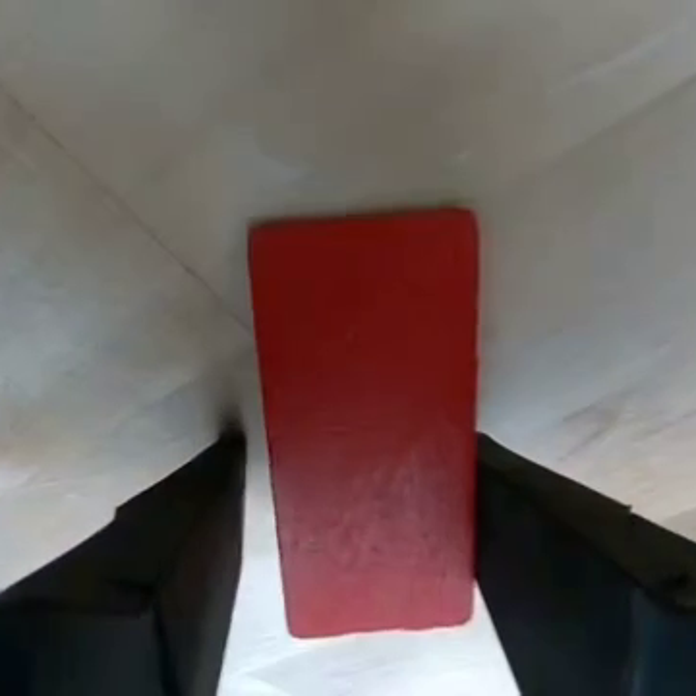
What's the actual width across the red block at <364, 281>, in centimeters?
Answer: Probably around 2.8 cm.
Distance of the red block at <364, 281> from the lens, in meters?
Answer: Its depth is about 0.075 m.
